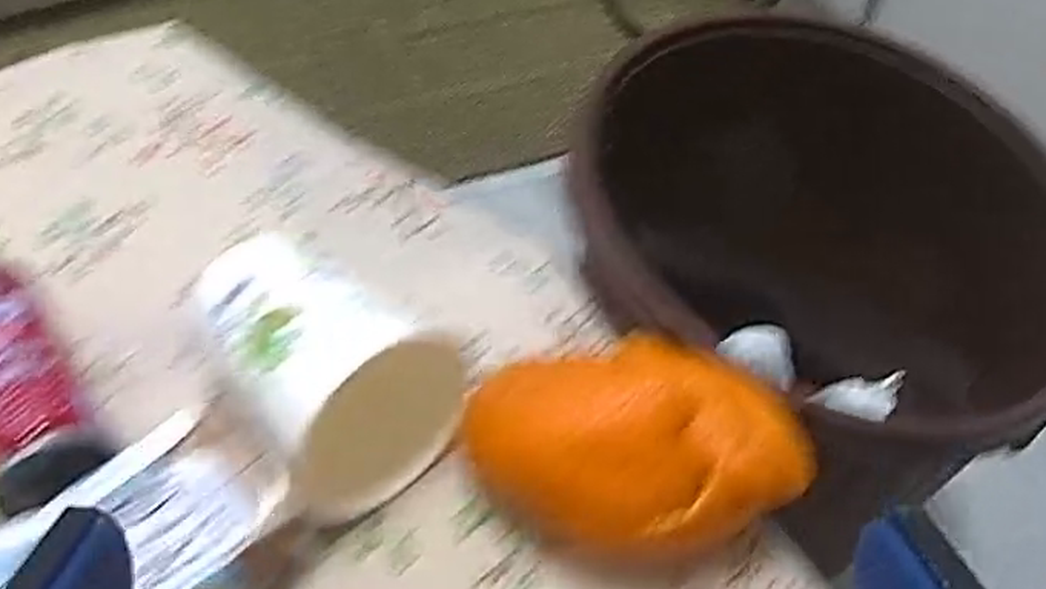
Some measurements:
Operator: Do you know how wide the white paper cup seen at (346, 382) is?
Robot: approximately 5.6 centimeters
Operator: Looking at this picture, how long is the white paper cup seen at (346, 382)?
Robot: approximately 9.7 centimeters
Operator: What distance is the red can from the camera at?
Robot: approximately 26.4 centimeters
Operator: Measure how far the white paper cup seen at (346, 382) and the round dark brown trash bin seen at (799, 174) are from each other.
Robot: approximately 35.7 centimeters
